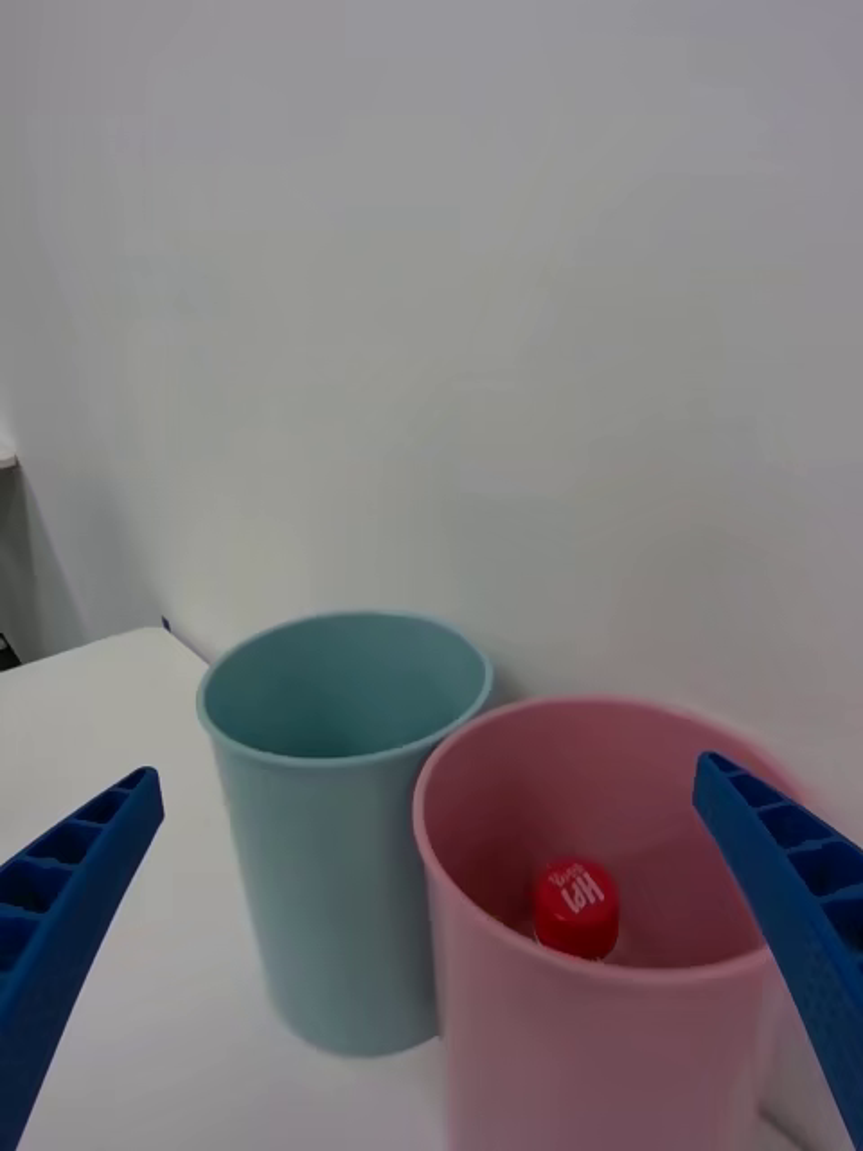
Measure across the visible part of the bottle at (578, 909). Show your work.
Actual size ≈ 4.2 cm
Edge pixels: (535, 905), (619, 913)
Apparent size = √((619 − 535)² + (913 − 905)²) = 84 px
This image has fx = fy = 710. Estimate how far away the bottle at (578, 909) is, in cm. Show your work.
Distance from the camera = focal length × actual size / apparent size = 710 × 4.2 / 84 = 35.5 cm
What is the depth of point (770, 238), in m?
0.26
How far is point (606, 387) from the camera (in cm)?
33.4
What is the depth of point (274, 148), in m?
0.48
